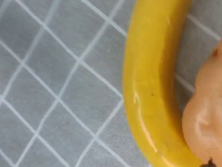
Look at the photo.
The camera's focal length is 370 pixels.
The banana at pixel <154, 72> is how far from the camera? [mm] Number only.
Answer:
240
whether the point at <95, 166> is farther from the viewer than the point at <154, 112>
Write 1 for yes and 0 for no.
Answer:
1
In this image, which is closer: the point at <112, 123> or the point at <5, 150>?
Answer:
point at <112, 123>
Could you work out the distance between the banana at pixel <154, 72> and the point at <31, 155>? [mm] Number only.
Answer:
153
Please tell me the depth of the point at <31, 155> as seen from the camera. [mm] Number only.
Answer:
333
Need depth of the point at <17, 6> from the camera. [mm] Number only.
Answer:
354
